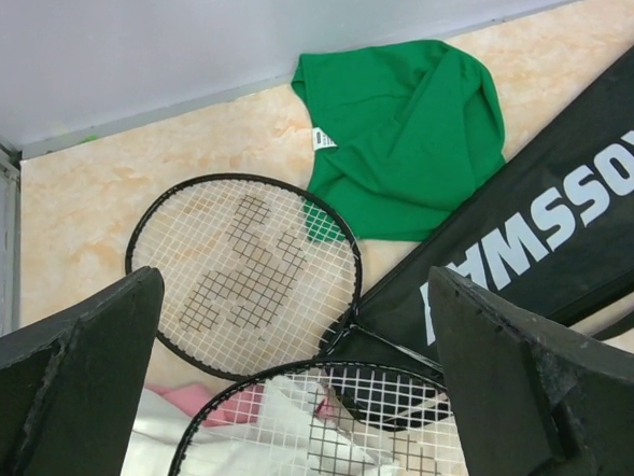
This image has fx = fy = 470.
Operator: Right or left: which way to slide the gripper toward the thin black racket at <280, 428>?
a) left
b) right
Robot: a) left
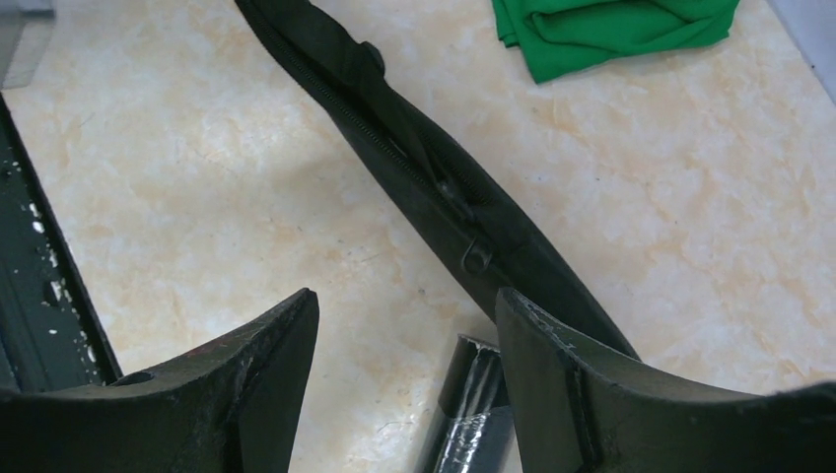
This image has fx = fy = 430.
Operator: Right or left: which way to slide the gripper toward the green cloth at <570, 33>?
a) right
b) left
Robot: a) right
